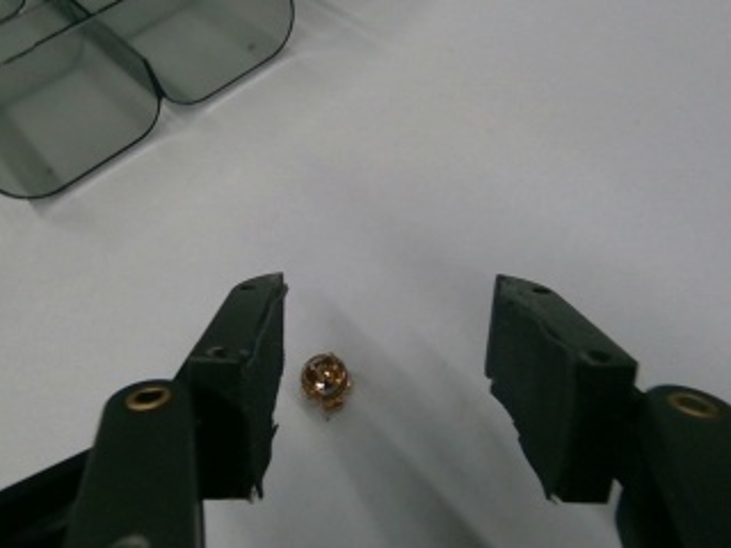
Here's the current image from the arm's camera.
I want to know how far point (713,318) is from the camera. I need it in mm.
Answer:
126 millimeters
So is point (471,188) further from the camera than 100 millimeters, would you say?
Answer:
Yep
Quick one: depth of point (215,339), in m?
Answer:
0.073 meters
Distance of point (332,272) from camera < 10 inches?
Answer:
Yep
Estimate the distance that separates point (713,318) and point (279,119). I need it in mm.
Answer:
141 millimeters
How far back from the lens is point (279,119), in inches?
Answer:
6.8 inches
